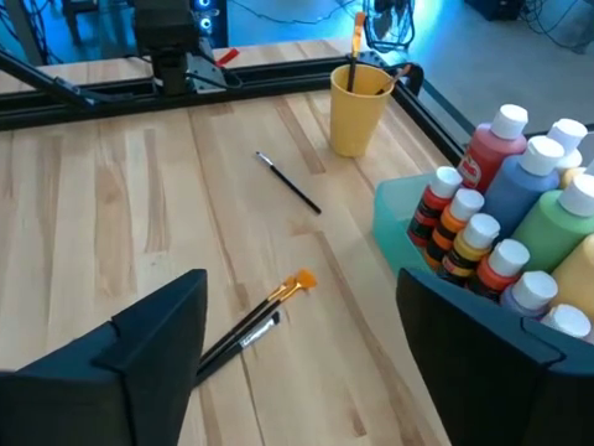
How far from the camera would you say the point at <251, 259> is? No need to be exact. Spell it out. four hundred fifty-five millimetres
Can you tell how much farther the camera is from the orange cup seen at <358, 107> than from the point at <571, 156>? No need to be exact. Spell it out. one hundred twenty-five millimetres
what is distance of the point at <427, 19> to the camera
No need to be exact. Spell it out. three thousand seventy-three millimetres
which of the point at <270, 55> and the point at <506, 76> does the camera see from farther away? the point at <506, 76>
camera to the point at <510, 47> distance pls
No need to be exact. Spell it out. two thousand eight hundred sixteen millimetres
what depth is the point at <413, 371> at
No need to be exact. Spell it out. three hundred eighty-six millimetres
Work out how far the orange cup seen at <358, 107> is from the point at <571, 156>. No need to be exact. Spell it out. two hundred thirty-six millimetres
